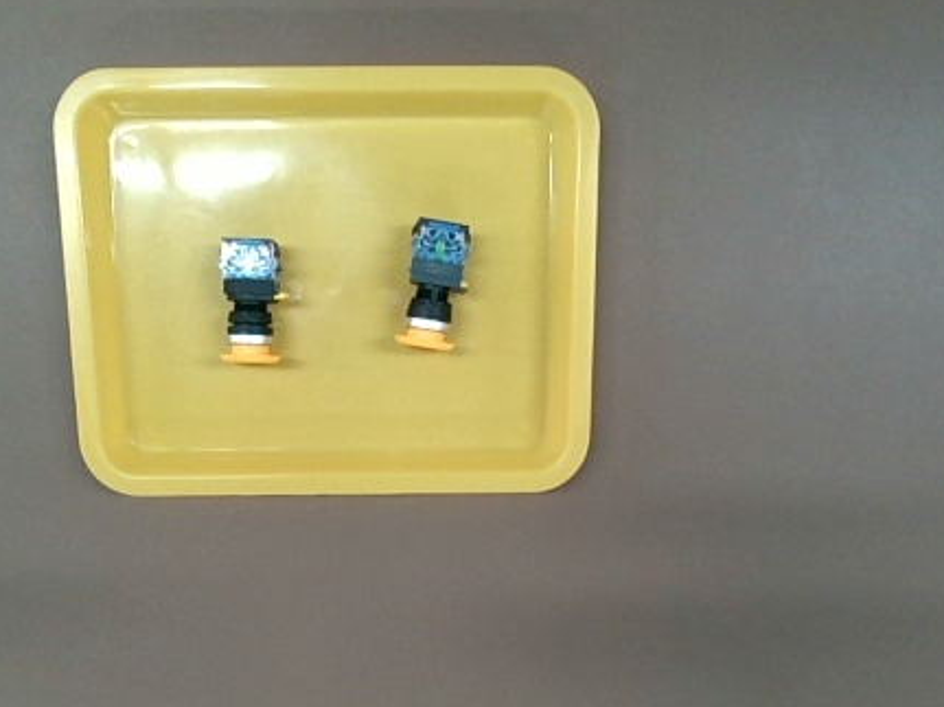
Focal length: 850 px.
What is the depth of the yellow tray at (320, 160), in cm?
54.1
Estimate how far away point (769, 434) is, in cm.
58.3
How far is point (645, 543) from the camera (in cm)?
59.6
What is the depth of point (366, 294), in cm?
56.4
